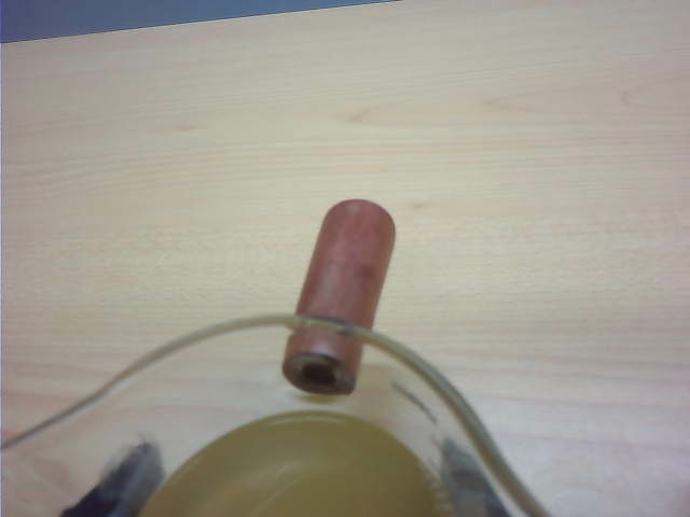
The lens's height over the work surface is 114 millimeters.
